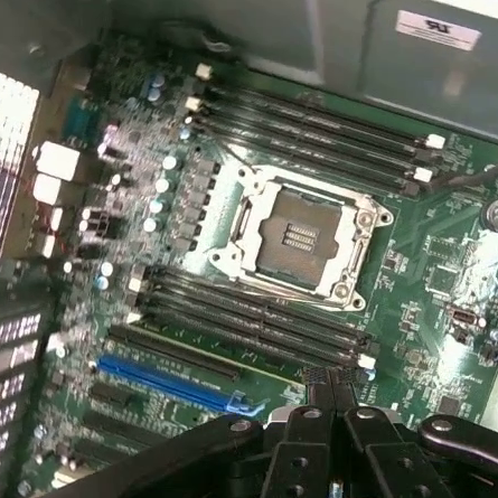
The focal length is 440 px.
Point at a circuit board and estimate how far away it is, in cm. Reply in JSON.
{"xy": [438, 289], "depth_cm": 27.6}
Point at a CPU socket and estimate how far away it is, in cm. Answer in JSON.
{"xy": [301, 231], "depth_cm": 27.9}
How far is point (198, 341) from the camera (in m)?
0.286
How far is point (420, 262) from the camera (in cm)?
27.7
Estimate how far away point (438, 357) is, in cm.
27.8
